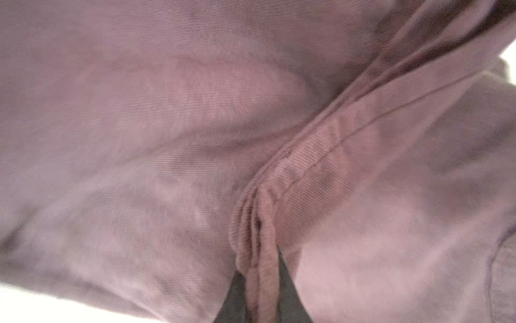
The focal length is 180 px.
How much space is there between your fingertips and the fabric at (212,132) (metres)?
0.069
